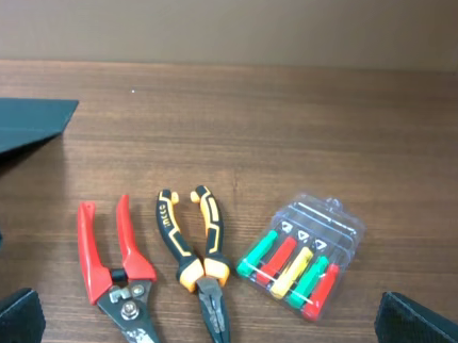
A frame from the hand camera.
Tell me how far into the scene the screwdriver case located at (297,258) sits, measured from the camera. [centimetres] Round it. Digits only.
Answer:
28
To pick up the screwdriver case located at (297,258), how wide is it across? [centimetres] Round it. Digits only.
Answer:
7
